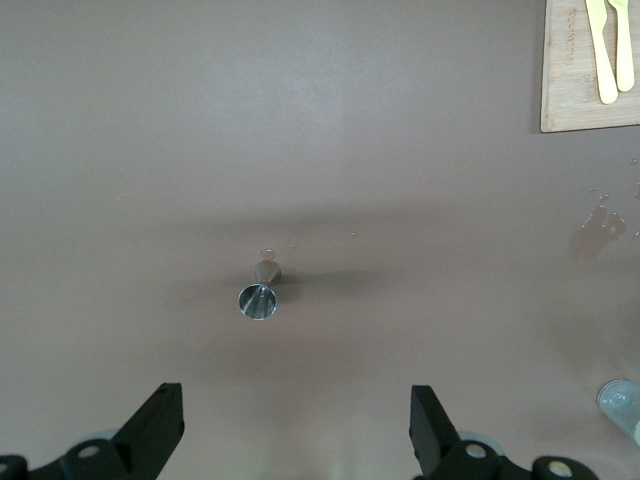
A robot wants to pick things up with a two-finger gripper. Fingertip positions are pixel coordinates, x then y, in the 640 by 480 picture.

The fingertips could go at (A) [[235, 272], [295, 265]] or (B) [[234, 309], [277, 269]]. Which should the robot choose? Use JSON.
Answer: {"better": "B", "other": "slips"}

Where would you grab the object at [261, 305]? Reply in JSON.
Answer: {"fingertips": [[235, 287], [284, 300]]}

